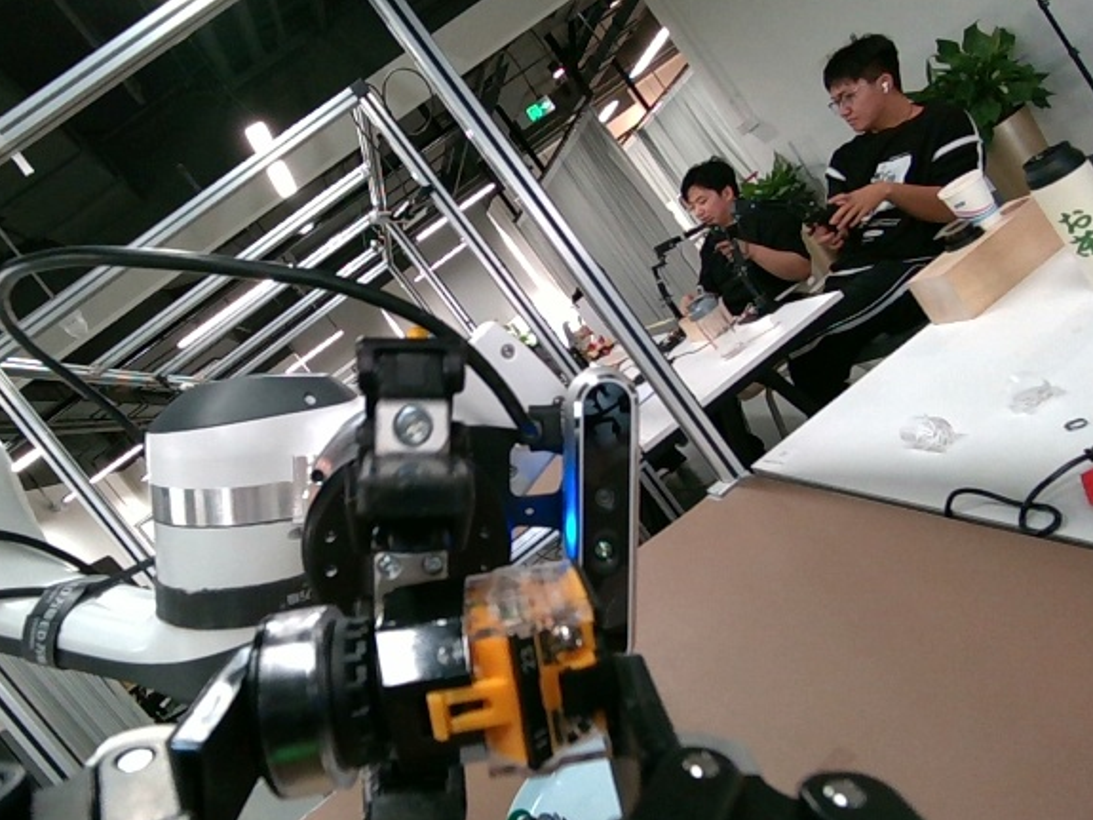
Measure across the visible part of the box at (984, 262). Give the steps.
True size ≈ 10.0 cm
Opposite edges: (970, 244), (1005, 291)
Size in pixels = √((1005 − 970)² + (291 − 244)²) = 59 px
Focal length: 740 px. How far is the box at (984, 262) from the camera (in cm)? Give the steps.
Distance = focal length × true size ÷ size in pixels = 740 × 10.0 ÷ 59 = 125.4 cm
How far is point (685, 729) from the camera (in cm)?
77.6
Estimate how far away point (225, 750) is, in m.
0.12
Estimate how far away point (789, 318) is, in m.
2.22
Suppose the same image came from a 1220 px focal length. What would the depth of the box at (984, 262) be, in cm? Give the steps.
Distance = focal length × true size ÷ size in pixels = 1220 × 10.0 ÷ 59 = 206.8 cm
